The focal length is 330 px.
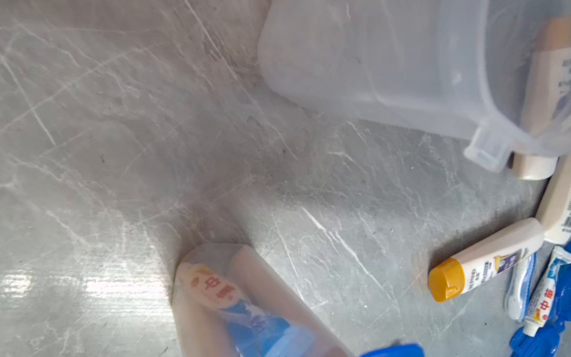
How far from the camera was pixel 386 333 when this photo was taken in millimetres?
333

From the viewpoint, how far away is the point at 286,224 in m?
0.245

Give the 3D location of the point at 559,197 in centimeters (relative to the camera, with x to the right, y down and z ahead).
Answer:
(26.6, 2.0, 37.1)

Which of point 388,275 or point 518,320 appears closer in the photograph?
point 388,275

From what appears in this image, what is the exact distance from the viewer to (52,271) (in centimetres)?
17.3

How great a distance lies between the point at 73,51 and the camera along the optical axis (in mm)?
158

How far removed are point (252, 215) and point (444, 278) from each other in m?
0.201

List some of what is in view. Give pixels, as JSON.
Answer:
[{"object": "toothpaste tube", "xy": [216, 292]}]

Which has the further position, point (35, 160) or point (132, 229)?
point (132, 229)

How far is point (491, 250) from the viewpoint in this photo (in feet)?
1.096

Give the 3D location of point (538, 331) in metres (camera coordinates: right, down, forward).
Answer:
(0.321, 0.188, 0.464)

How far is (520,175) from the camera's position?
0.335 m

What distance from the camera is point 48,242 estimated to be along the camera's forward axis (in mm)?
169

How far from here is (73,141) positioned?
0.166m

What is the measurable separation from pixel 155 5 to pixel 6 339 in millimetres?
200

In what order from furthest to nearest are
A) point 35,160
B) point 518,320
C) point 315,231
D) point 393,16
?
point 518,320
point 315,231
point 35,160
point 393,16

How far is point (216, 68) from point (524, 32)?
26.3 centimetres

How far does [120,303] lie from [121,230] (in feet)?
0.160
